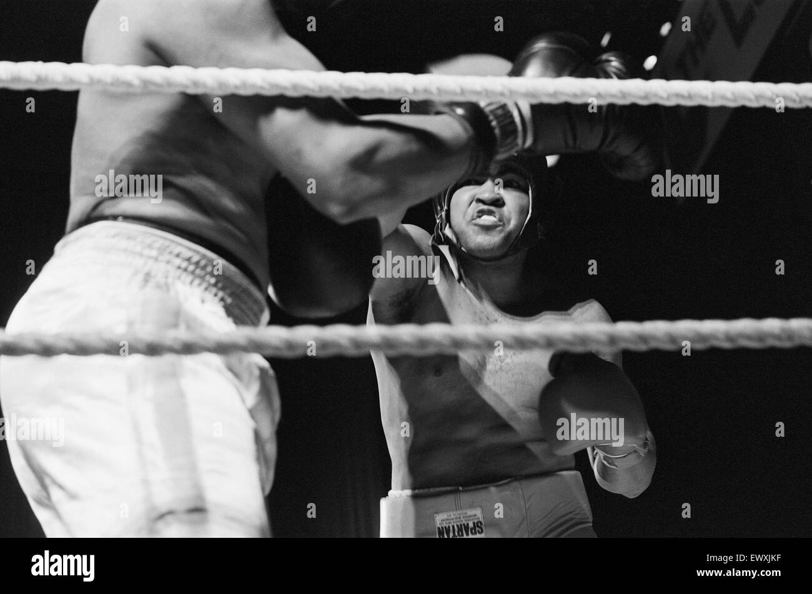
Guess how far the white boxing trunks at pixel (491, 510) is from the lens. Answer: 2.23m
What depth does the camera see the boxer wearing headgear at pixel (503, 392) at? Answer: 2.28m
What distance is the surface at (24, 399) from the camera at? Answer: 2.04m
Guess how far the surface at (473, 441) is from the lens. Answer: 2.27m
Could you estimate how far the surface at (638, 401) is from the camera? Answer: 2.27m
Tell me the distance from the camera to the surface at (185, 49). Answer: 2.08m
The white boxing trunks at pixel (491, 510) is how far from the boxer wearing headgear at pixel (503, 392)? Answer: 0.20m
